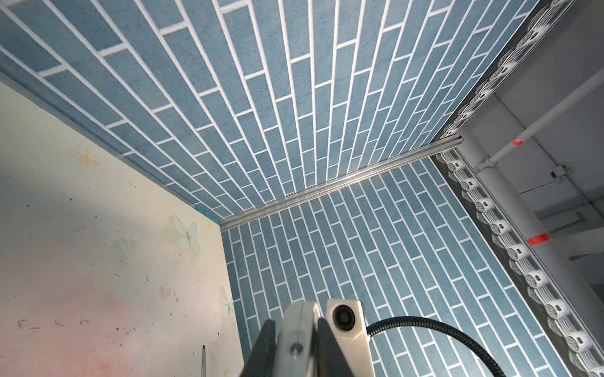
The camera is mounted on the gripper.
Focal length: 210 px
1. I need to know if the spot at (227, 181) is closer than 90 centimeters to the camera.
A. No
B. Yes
B.
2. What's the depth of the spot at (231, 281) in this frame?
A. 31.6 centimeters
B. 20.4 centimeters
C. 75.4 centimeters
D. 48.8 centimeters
C.
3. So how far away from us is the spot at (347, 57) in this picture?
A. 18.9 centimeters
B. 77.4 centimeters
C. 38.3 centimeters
C.
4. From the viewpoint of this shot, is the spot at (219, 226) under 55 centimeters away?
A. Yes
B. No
B.
